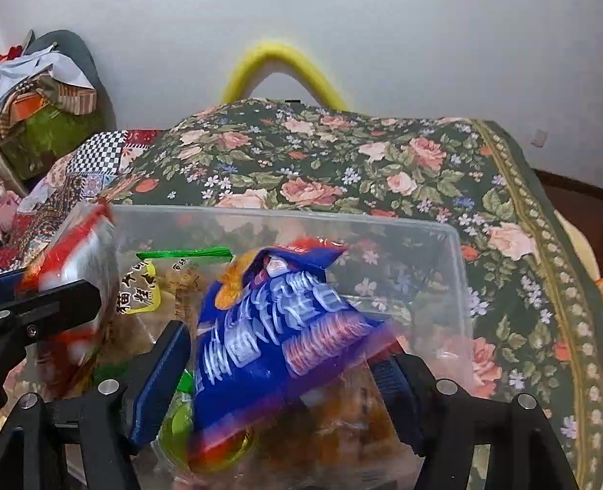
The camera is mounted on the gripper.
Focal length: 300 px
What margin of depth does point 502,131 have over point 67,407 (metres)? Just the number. 0.302
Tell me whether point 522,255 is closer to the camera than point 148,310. no
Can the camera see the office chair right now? no
